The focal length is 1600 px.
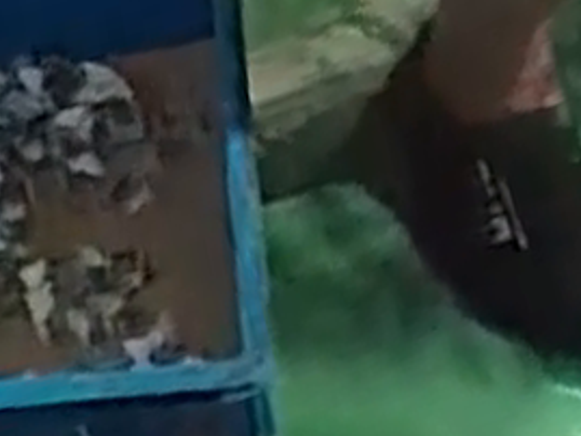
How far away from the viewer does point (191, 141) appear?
104.4 cm

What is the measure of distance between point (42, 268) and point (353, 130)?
0.249 meters

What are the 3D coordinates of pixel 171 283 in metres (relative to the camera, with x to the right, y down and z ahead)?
(-0.075, 0.042, 1.012)

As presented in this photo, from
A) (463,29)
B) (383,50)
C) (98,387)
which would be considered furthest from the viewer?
(383,50)

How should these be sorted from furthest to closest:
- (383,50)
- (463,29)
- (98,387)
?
(383,50)
(463,29)
(98,387)

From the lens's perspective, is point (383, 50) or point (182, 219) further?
point (383, 50)

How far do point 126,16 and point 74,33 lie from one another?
0.121 feet

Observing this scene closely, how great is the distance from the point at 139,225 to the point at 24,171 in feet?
0.277

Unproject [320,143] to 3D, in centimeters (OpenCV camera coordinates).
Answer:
(2.1, -5.2, 112.6)

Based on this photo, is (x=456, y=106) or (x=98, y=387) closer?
(x=98, y=387)

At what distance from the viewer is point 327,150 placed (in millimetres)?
1123

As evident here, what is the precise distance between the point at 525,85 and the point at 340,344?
0.196 m

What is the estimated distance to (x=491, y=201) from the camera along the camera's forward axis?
3.353 ft

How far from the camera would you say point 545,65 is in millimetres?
981

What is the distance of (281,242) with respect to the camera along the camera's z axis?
1047mm

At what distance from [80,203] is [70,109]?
0.215 feet

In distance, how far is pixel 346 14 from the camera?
1.165 m

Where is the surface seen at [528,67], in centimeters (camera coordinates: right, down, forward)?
(14.2, -9.0, 97.9)

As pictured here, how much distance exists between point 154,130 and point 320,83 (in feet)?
0.482

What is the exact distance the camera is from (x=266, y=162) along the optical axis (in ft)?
3.680

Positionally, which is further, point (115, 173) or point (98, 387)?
point (115, 173)

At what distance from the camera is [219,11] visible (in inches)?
41.22

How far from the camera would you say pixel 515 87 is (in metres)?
0.992
